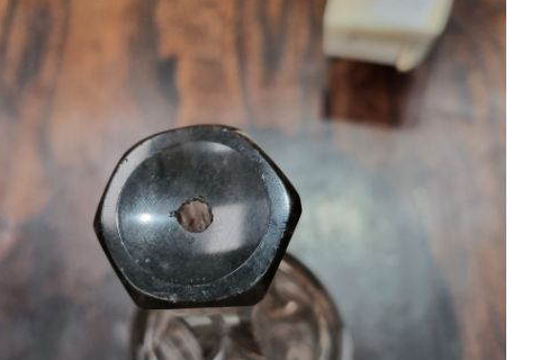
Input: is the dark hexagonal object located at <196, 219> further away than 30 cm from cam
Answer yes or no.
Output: no
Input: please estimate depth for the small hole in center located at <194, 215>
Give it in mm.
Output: 152 mm or so.
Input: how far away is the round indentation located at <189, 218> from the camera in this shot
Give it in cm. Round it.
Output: That's 15 cm.
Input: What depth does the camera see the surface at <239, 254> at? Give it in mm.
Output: Roughly 147 mm from the viewpoint.
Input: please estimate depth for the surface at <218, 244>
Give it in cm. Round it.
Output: It's 15 cm away.
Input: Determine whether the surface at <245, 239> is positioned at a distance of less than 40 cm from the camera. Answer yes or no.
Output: yes
